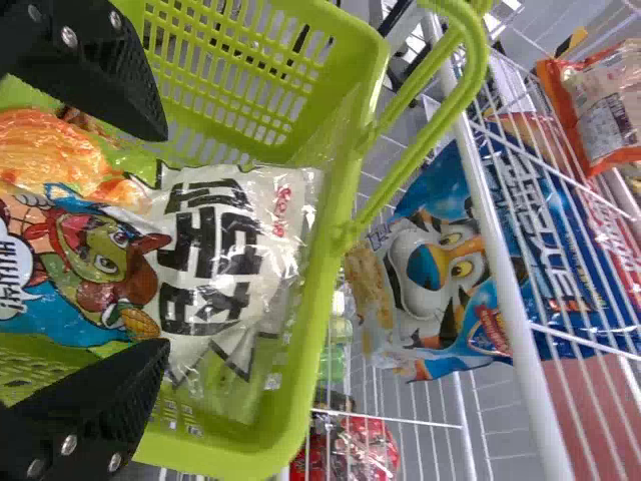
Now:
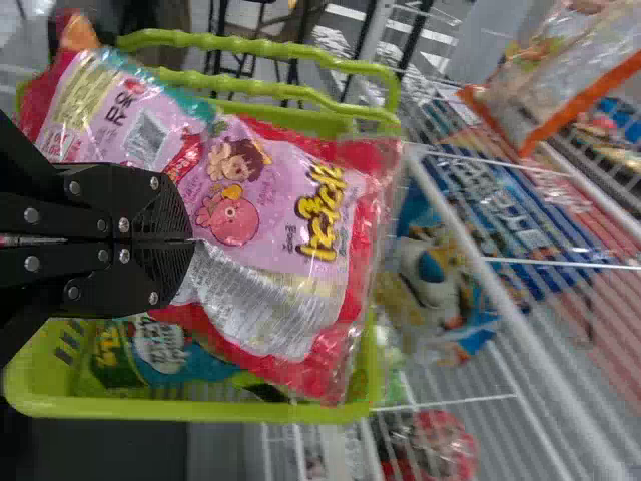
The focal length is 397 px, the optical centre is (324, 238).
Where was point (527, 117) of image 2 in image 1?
[621, 130]
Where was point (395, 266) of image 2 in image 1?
[384, 248]
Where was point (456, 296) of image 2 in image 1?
[443, 313]
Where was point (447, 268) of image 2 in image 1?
[446, 277]
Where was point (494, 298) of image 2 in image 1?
[527, 398]
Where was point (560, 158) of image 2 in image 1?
[628, 193]
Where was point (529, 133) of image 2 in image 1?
[614, 151]
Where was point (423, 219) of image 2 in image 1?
[436, 207]
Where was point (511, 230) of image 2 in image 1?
[540, 264]
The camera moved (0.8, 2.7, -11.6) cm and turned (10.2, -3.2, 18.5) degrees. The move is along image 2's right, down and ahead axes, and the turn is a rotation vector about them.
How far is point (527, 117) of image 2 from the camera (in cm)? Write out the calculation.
Same point in image 1: (621, 130)
Lens distortion: small
Without the rotation = (621, 130) rotated by (-10.2, 3.2, -18.5) degrees = (601, 109)
Parallax in x = 601 - 527 = 74 px
Pixels from centre = 601 - 324 = 277 px
Depth = (focal length × move right - pixels from centre × move ahead) / parallax = (397 × 0.8 - 277 × (-11.6)) / 74 = (317.6 - (-3213.2)) / 74 = 3530.8 / 74 = 47.7 cm
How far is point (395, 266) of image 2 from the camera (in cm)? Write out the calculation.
Same point in image 1: (384, 248)
Lens distortion: small
Without the rotation = (384, 248) rotated by (-10.2, 3.2, -18.5) degrees = (419, 295)
Parallax in y = 295 - 266 = 29 px
Pixels from centre = 295 - 238 = 57 px
Depth = (focal length × move down - pixels from centre × move ahead) / parallax = (397 × 2.7 - 57 × (-11.6)) / 29 = (1071.9 - (-661.2)) / 29 = 1733.1 / 29 = 59.8 cm
